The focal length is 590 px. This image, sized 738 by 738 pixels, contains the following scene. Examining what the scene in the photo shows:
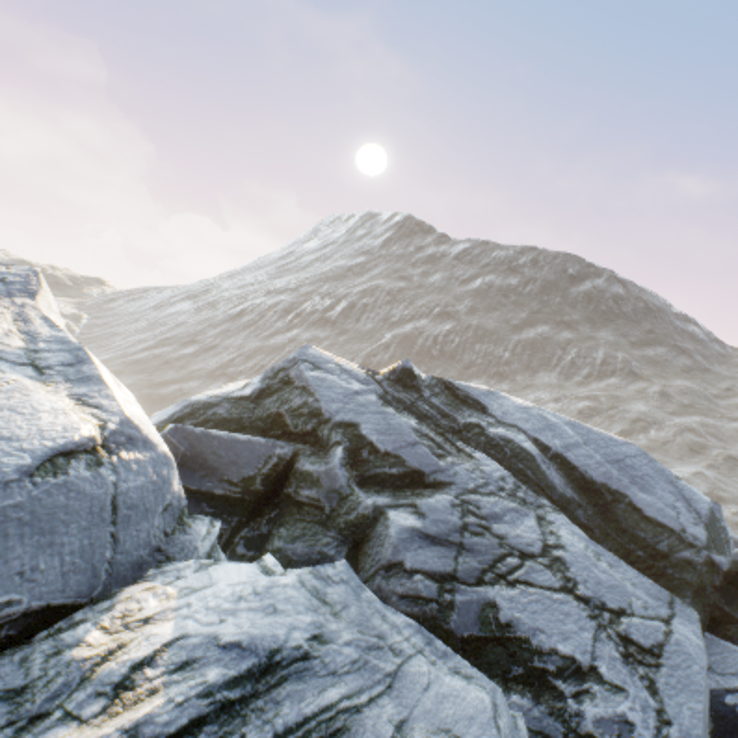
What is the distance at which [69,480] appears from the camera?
7.86 m

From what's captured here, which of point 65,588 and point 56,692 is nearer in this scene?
point 56,692

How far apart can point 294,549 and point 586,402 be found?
61.5 metres

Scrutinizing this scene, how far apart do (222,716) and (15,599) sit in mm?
2459

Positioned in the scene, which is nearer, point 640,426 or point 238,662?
point 238,662

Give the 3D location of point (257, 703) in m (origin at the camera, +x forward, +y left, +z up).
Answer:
(6.37, 1.02, -3.26)

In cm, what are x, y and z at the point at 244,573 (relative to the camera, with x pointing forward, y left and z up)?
(845, 155, -267)

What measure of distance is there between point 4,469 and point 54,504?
66cm

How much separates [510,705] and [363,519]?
413 cm

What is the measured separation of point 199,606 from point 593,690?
5854mm

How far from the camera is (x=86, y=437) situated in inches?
334

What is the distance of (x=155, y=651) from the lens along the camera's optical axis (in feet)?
21.9

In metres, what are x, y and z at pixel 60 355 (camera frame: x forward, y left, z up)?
(10.79, 5.02, 0.27)

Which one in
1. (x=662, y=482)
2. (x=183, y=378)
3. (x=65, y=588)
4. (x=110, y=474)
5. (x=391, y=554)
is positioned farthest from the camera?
(x=183, y=378)

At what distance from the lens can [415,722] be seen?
6560 mm

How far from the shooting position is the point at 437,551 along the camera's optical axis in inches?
423

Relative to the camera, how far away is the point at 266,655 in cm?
678

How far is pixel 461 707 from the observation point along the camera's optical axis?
6785 millimetres

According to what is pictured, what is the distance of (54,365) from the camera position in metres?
10.5

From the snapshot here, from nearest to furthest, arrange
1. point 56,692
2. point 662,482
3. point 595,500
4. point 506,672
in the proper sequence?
point 56,692 < point 506,672 < point 595,500 < point 662,482

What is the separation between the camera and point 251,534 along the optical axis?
13.4m

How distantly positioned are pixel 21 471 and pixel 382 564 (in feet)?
19.1

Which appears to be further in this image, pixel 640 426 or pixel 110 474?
pixel 640 426
